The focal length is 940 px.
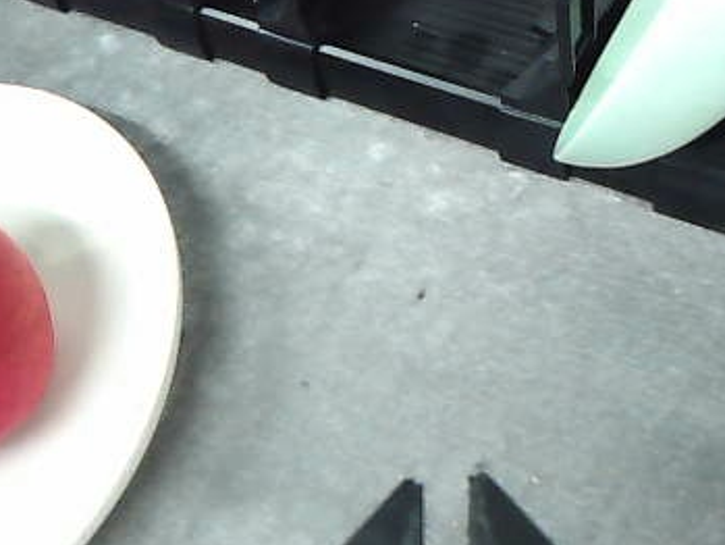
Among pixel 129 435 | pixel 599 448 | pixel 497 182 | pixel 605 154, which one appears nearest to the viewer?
pixel 605 154

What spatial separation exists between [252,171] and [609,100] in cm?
16.7

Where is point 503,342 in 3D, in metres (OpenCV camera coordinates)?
(0.041, 0.020, 0.268)

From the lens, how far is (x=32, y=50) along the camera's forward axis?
38.0cm

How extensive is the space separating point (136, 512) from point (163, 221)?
0.09 m

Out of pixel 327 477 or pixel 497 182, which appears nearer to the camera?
pixel 327 477

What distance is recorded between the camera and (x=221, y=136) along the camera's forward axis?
33.4 centimetres

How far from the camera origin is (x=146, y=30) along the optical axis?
1.190 ft

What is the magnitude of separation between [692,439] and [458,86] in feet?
0.41

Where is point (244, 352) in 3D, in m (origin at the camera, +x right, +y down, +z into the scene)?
(-0.036, 0.025, 0.291)

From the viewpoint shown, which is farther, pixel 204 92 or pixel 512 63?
pixel 204 92

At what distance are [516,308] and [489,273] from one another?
0.58 inches

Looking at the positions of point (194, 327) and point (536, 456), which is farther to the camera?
point (194, 327)

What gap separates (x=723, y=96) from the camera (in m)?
0.18

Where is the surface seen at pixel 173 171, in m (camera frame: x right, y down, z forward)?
(-0.065, -0.035, 0.333)

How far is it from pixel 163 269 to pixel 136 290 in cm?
2.2

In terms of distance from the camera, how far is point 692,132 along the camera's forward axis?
0.19 m

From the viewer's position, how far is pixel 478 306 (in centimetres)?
27.5

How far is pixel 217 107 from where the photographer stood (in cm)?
34.1

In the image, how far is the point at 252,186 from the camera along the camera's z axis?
320 mm

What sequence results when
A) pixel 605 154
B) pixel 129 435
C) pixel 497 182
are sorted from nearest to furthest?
pixel 605 154
pixel 129 435
pixel 497 182

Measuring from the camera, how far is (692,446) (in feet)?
0.78

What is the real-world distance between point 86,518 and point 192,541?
2.9cm
